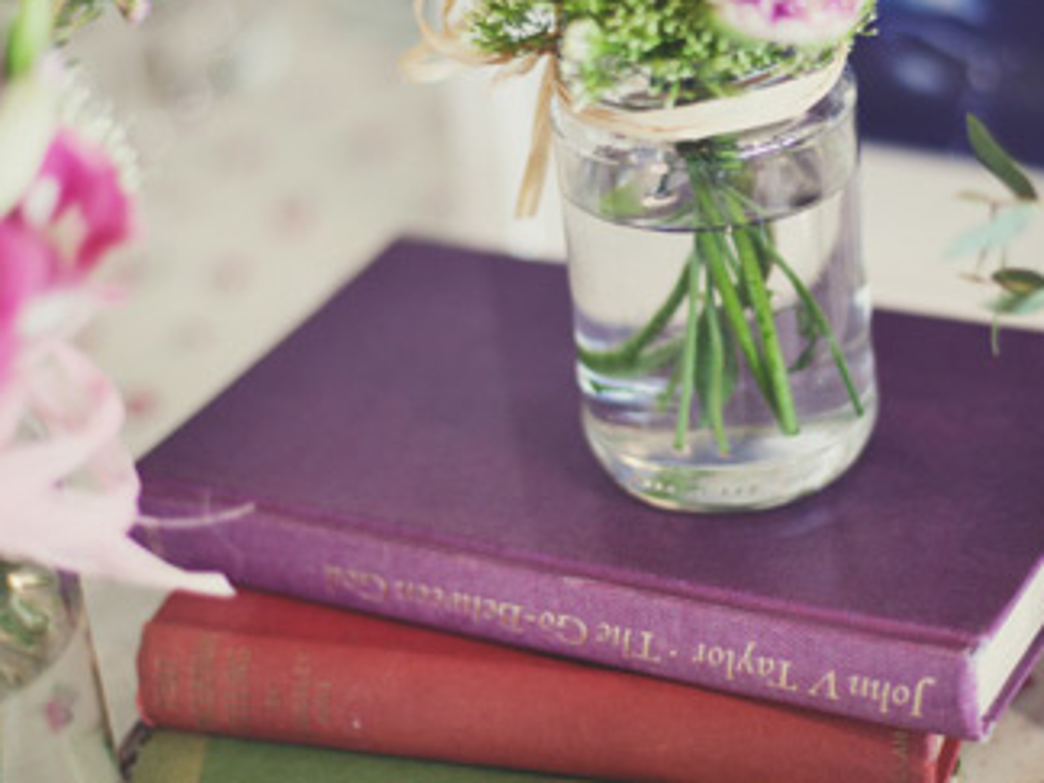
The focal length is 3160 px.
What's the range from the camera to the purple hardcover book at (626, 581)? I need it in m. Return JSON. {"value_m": 0.753}
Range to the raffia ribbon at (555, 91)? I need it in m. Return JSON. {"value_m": 0.752}
